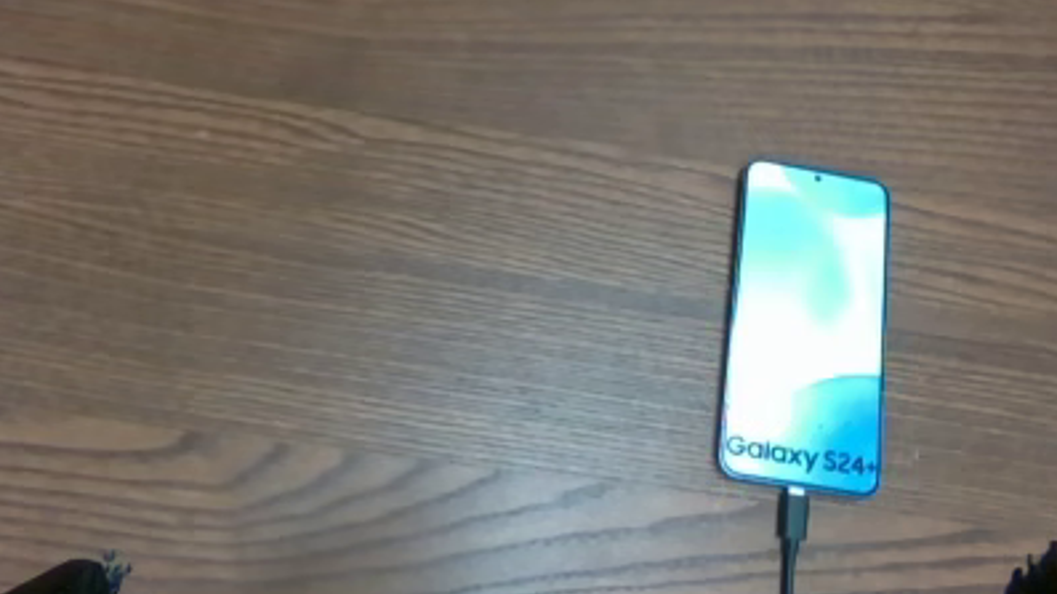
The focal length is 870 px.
camera depth of the phone	409 mm
the phone size along longest axis	156 mm
the phone aperture needed	75 mm
